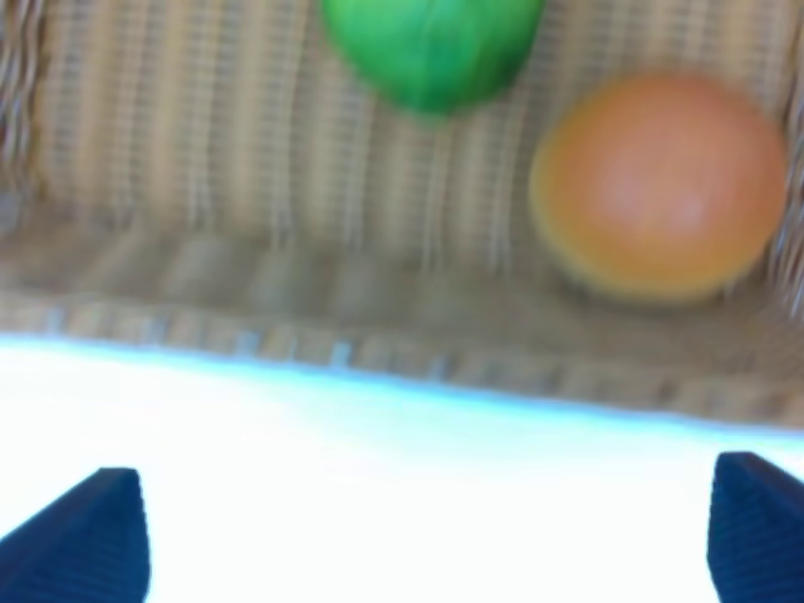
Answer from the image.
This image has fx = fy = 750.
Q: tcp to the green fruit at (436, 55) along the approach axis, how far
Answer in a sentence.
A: In the gripper's forward direction, the gap from the tips to the green fruit at (436, 55) measures 102 mm.
